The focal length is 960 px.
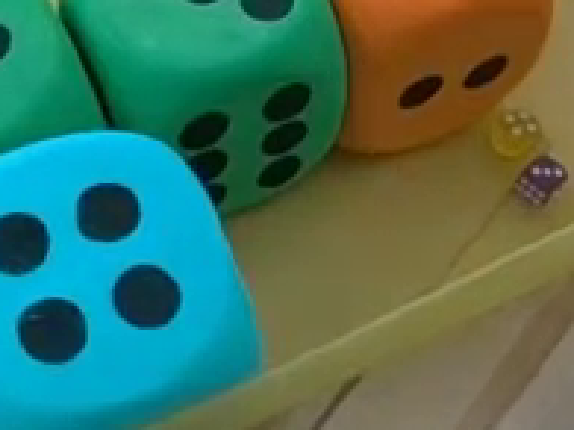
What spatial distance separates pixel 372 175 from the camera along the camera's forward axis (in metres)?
0.367

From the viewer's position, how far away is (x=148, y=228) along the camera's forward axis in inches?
9.76

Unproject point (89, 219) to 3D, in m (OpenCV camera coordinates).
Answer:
(-0.052, 0.001, 0.246)

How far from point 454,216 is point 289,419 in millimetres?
101

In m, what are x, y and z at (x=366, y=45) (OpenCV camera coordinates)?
(0.024, -0.055, 0.315)

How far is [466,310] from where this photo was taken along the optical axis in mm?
332

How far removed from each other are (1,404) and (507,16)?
0.669 ft

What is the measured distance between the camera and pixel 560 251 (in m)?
0.332

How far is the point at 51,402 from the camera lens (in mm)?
226

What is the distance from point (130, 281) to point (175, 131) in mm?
66

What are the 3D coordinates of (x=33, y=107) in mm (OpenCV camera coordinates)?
(-74, -31, 269)

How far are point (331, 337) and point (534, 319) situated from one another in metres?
0.073

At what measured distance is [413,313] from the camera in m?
0.312

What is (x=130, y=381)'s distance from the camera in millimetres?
230

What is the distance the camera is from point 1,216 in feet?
0.795

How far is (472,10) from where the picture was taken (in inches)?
12.34
